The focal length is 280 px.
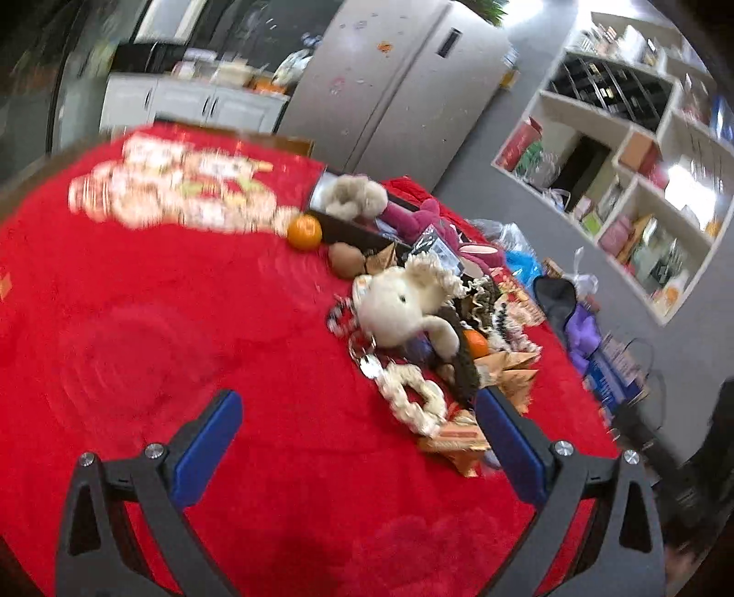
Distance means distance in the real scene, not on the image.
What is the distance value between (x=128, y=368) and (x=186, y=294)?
0.08 meters

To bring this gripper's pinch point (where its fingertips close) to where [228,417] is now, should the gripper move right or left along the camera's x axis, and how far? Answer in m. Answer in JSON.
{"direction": "left", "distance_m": 0.050}

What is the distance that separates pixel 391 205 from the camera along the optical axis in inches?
16.52

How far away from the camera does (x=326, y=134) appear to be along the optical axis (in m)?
1.19

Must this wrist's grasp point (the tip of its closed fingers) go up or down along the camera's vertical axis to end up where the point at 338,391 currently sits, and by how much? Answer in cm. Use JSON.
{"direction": "down", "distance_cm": 2.4}

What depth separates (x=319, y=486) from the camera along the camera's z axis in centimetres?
13.7

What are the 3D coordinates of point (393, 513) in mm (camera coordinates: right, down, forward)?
(21, 127, 139)

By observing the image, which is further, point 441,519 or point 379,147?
point 379,147

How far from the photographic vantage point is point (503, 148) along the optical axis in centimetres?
109.5

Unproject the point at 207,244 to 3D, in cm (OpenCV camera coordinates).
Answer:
(-14.3, -5.8, 23.2)

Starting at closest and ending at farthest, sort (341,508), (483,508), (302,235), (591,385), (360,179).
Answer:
(341,508), (483,508), (302,235), (360,179), (591,385)

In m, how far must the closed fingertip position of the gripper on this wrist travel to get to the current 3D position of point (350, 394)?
0.07

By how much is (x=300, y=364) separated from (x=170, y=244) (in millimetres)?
163

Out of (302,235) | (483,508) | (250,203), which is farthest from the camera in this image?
(250,203)

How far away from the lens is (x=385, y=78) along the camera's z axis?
3.307ft

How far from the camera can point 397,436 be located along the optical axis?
18.4 centimetres

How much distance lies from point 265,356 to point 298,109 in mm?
1323

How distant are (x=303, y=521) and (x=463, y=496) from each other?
0.12m

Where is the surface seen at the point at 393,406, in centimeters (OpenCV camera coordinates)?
(2.4, 7.1, 19.1)

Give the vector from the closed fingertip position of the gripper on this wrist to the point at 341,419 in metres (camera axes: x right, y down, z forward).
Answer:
(-0.012, 0.039, 0.046)

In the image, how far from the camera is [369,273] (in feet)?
1.05

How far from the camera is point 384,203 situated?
1.290ft

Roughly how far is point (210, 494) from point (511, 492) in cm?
23.1

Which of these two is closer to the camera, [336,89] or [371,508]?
[371,508]

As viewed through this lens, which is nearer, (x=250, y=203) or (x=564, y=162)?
(x=250, y=203)

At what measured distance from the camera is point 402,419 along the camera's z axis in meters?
0.19

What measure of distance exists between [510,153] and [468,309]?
1.20 meters
